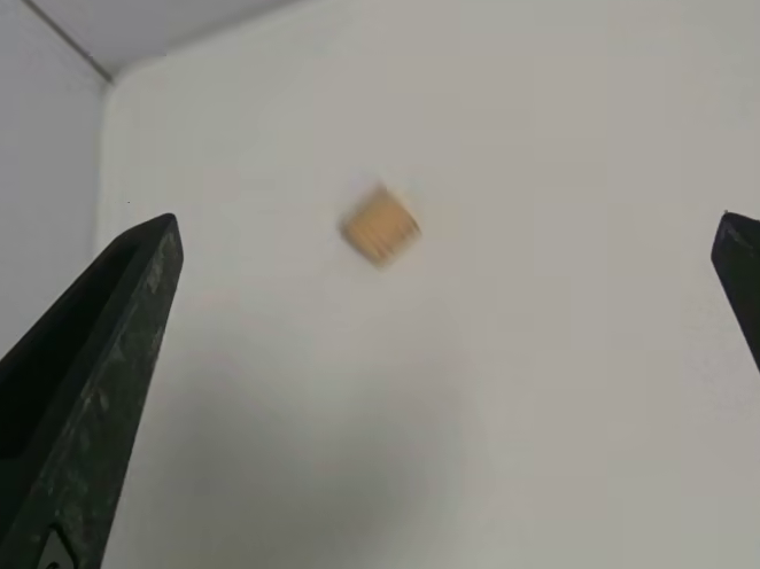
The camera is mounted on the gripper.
the small tan block width (real) (mm):
36
distance camera to the small tan block (mm):
392
